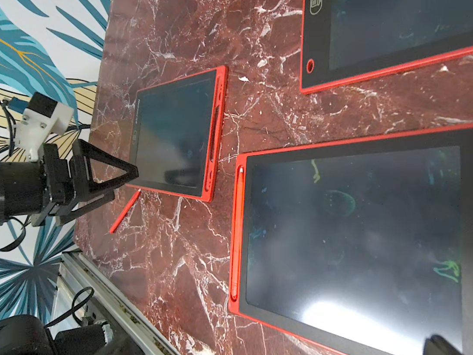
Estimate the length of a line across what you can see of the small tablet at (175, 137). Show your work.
True span ≈ 14.1 cm
Edges: (169, 193), (183, 78)
Apparent span = √((183 - 169)² + (193 - 78)²) = 116 px
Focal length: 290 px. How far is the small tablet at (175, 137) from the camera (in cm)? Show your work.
Distance from the camera = focal length × true span / apparent span = 290 × 14.1 / 116 = 35.2 cm
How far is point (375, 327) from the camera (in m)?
0.193
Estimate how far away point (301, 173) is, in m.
0.244
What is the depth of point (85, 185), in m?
0.319
